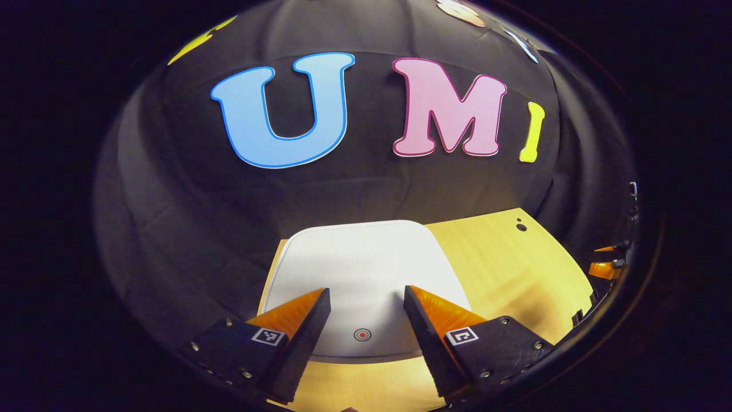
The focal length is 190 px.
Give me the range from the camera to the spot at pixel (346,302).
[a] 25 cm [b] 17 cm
b
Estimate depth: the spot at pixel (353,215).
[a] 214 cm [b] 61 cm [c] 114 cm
b
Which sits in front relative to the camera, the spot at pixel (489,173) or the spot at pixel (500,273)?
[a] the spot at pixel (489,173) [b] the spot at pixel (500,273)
b
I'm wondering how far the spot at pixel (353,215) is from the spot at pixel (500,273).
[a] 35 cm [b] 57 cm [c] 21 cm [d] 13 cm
b
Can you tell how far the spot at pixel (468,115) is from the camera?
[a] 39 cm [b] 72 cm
a
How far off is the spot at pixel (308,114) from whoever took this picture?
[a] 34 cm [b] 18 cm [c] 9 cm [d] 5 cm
a
